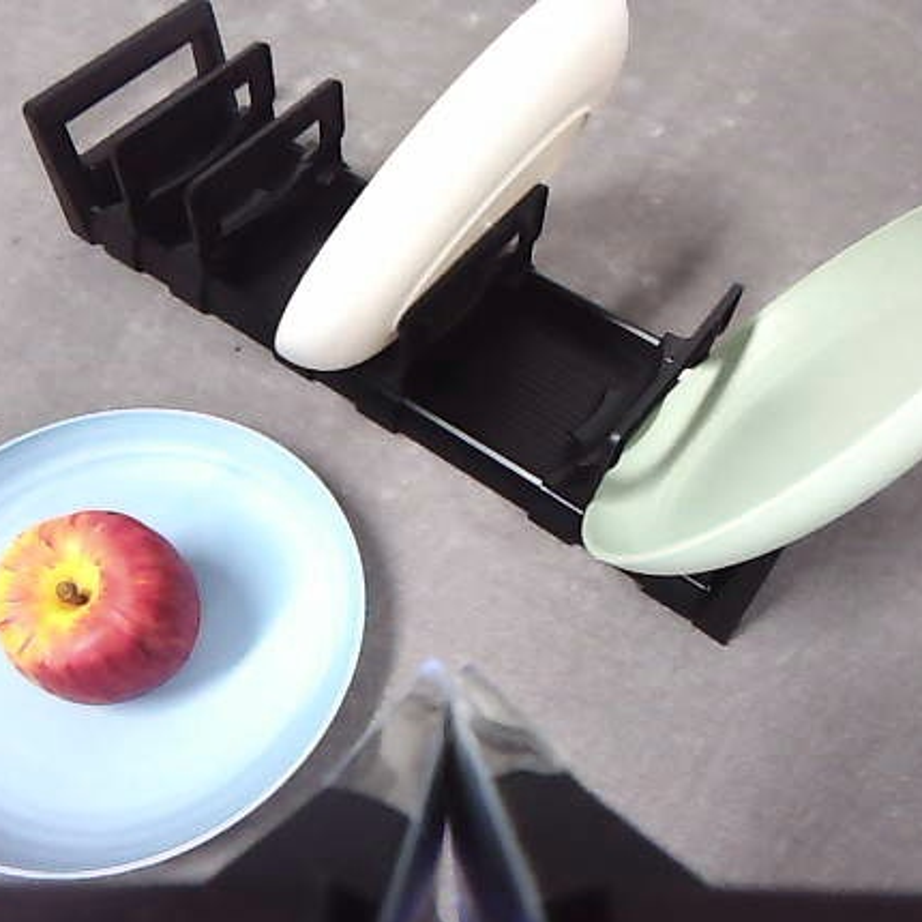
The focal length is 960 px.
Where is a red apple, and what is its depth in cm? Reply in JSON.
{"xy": [95, 607], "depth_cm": 34.2}
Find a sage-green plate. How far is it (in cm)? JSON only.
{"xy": [841, 376], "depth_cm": 38.9}
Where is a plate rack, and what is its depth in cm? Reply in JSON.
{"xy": [498, 376], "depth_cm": 47.2}
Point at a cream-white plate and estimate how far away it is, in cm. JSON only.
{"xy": [466, 161], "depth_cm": 30.4}
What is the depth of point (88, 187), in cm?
49.3
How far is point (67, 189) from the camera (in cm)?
49.0
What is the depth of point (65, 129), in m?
0.470
